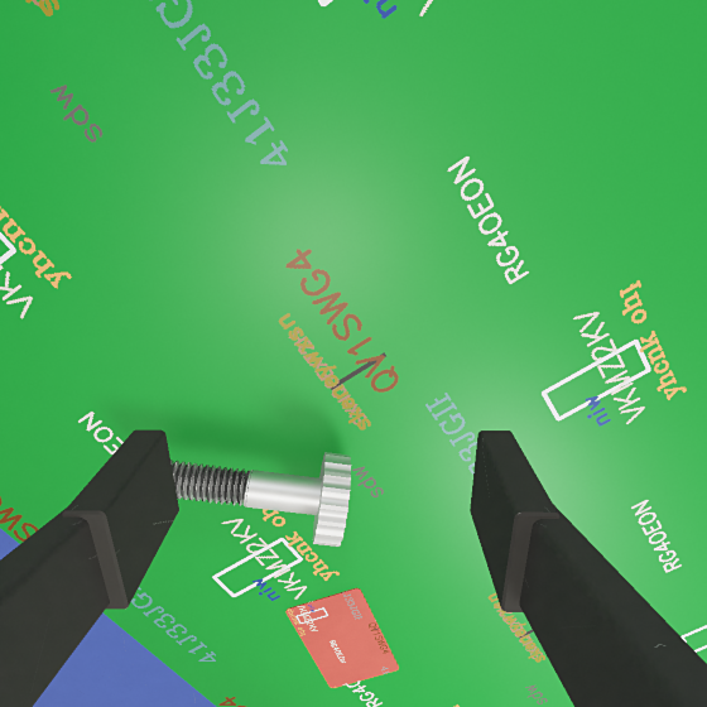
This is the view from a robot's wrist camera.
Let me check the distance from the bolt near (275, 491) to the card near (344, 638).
Estimated: 6.1 in.
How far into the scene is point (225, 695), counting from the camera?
It's roughly 13.6 in from the lens.
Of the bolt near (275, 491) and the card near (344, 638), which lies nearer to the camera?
Should be the bolt.
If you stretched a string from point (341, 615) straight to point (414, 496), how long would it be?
The distance is about 4.2 in.
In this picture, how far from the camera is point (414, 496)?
Estimated at 11.3 in.
